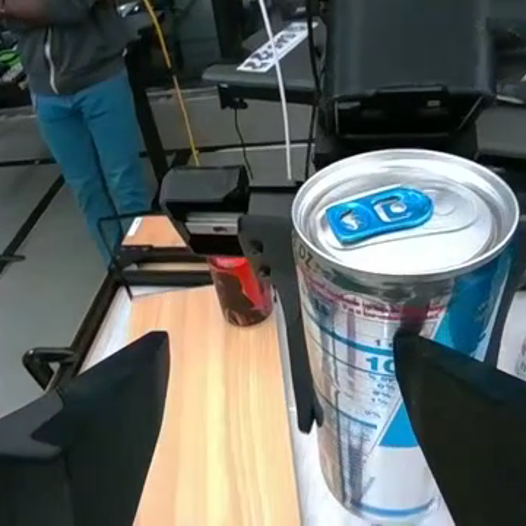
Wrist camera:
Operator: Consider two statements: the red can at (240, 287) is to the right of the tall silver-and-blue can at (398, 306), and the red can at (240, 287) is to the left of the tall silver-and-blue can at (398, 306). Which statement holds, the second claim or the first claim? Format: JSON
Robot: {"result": "the second claim"}
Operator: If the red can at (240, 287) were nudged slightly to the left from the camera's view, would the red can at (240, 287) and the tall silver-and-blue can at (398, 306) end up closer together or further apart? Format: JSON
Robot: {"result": "further apart"}
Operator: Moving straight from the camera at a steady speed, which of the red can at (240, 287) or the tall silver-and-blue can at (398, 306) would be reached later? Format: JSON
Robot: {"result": "the red can"}
